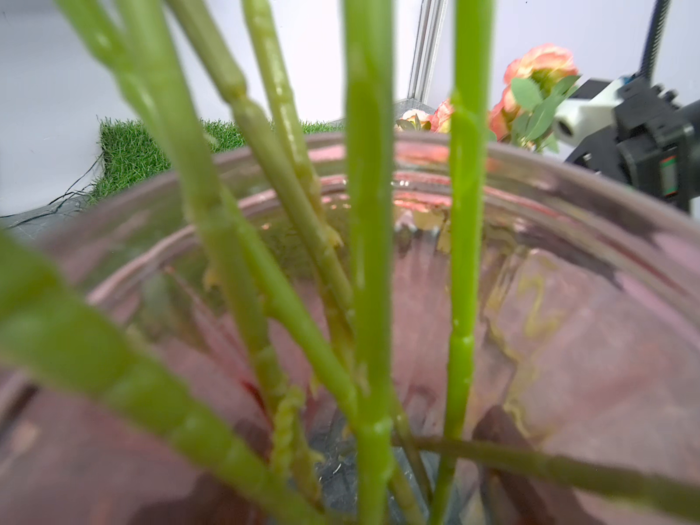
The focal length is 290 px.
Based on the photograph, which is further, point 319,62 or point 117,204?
point 319,62

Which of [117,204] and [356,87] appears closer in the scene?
[356,87]

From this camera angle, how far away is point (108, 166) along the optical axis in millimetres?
386

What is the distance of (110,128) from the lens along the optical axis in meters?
0.397

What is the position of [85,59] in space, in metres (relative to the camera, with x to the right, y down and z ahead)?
(-0.308, -0.223, 0.357)

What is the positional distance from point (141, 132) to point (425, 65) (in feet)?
1.826

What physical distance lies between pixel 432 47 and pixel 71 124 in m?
0.630

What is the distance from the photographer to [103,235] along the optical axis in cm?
7.1

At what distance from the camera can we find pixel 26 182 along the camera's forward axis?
1.216 ft

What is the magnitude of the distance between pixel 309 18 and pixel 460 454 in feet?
1.952

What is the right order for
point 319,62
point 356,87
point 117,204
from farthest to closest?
point 319,62 → point 117,204 → point 356,87

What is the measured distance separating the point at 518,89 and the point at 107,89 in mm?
473

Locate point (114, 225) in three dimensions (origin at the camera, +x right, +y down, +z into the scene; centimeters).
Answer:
(-5.5, -0.8, 7.2)

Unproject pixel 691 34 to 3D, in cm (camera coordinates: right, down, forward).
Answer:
(45.9, -28.7, 36.6)

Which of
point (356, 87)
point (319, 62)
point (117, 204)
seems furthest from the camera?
point (319, 62)

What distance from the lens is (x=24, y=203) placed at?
37.3cm

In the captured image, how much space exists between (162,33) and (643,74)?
258mm

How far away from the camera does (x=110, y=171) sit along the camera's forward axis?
378 mm

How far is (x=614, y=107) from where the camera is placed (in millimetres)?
164

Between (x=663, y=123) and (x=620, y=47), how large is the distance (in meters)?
0.431

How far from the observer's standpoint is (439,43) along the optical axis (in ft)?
1.988

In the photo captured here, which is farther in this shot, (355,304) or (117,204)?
(117,204)

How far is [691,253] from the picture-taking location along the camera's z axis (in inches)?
2.90
